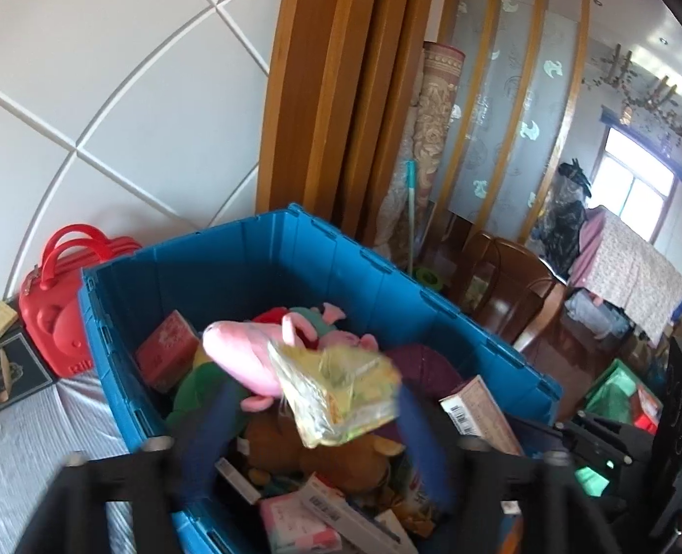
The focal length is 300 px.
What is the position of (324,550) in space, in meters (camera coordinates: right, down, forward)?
(-0.010, 0.274, 0.214)

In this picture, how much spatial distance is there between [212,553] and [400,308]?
404mm

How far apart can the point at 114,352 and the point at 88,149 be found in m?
0.473

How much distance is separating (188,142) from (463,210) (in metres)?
1.254

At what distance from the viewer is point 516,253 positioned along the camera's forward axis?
0.989m

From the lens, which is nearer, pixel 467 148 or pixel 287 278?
pixel 287 278

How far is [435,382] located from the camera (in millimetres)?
303

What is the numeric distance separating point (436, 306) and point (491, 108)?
1.211 meters

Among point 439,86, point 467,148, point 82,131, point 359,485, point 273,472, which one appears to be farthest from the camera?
point 467,148

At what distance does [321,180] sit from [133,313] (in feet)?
1.861

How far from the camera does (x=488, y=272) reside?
1079mm

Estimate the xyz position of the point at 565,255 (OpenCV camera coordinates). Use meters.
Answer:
(2.518, -0.293, 2.737)

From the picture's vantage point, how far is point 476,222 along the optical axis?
134.9 cm

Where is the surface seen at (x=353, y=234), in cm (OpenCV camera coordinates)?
(4.3, -14.9, 106.4)

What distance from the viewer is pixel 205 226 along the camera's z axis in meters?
0.763

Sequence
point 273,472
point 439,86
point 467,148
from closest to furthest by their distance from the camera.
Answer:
1. point 273,472
2. point 439,86
3. point 467,148

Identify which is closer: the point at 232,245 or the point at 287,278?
the point at 232,245

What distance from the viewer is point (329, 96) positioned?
0.657 metres

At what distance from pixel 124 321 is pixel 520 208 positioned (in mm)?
1470

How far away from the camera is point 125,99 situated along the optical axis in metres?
0.424

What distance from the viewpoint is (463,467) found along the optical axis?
73 millimetres

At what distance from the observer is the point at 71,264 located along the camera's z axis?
16.26 inches

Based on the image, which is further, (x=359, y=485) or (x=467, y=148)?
(x=467, y=148)
